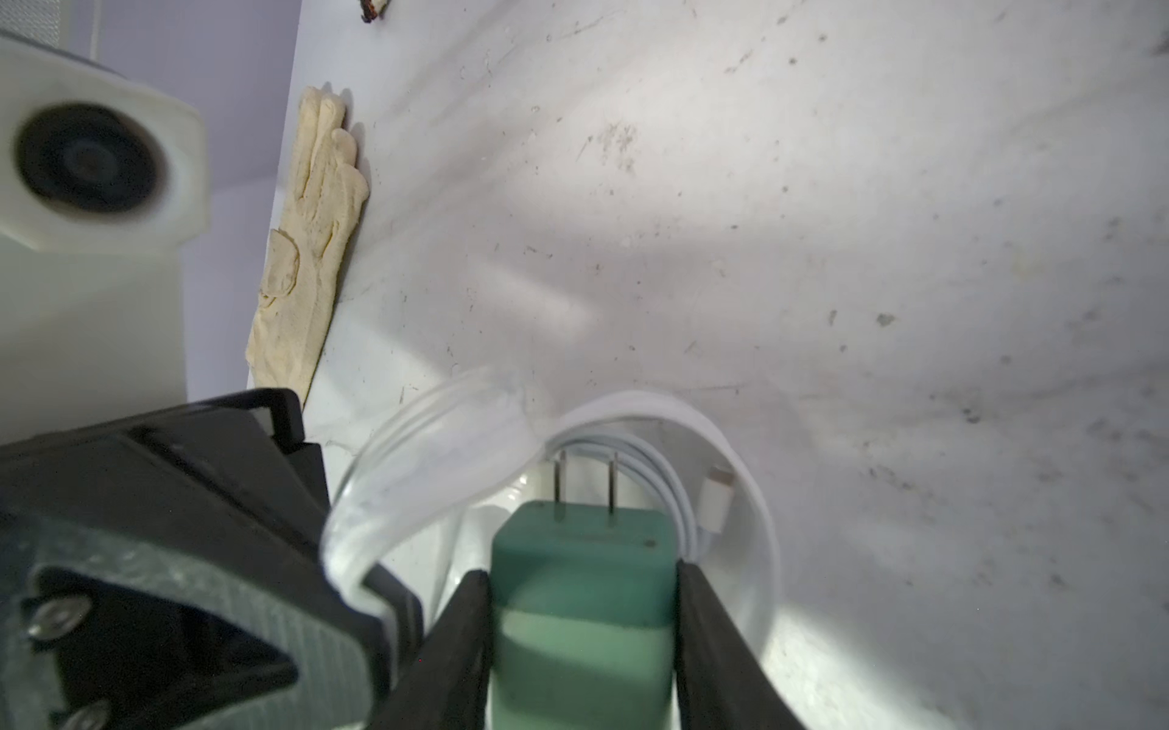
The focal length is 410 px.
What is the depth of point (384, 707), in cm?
6.0
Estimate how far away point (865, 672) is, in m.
0.095
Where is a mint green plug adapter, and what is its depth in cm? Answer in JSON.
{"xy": [582, 561], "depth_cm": 8.3}
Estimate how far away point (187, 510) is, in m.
0.077
